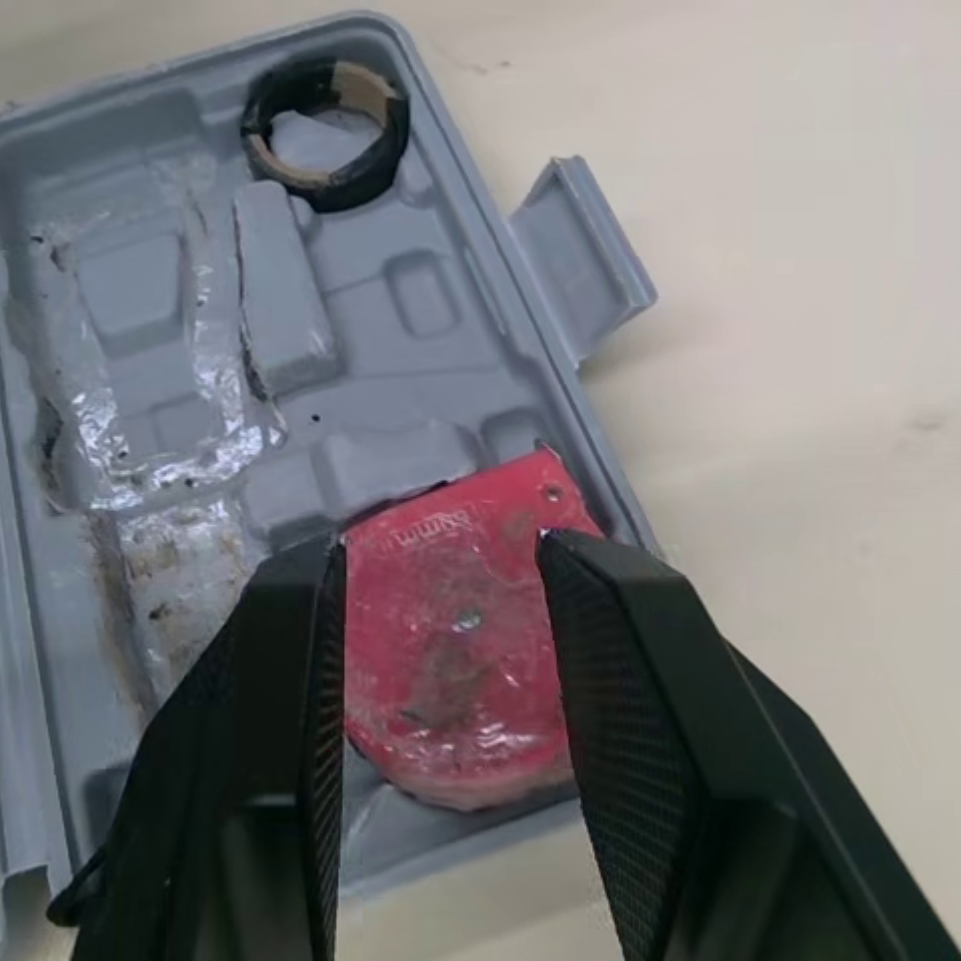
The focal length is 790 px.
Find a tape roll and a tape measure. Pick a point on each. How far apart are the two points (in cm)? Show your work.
Tape roll: at (325, 191), depth ≈ 19.4 cm
Tape measure: at (463, 623), depth ≈ 14.5 cm
Difference across the image ≈ 10.2 cm
Depth difference = 19.4 − 14.5 = 4.9 cm
Straight-line distance = √(difference across the image² + depth difference²) = √(10.2² + 4.9²) = 11.3 cm
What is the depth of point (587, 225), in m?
0.16
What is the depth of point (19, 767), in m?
0.14
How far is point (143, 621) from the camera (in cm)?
16.1
